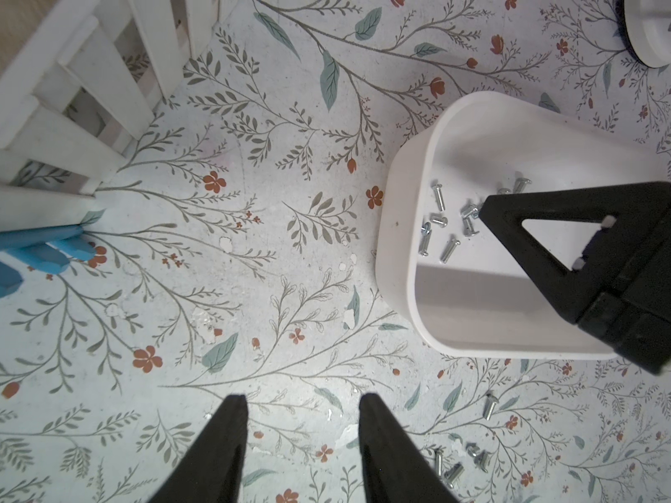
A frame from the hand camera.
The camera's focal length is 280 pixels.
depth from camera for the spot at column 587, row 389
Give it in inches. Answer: 13.9
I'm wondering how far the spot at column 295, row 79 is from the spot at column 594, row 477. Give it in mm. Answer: 527
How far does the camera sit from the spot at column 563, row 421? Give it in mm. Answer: 343
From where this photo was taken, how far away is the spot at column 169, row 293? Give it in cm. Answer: 18.9
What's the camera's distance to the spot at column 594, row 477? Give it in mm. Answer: 370
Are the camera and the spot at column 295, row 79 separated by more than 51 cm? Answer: No.
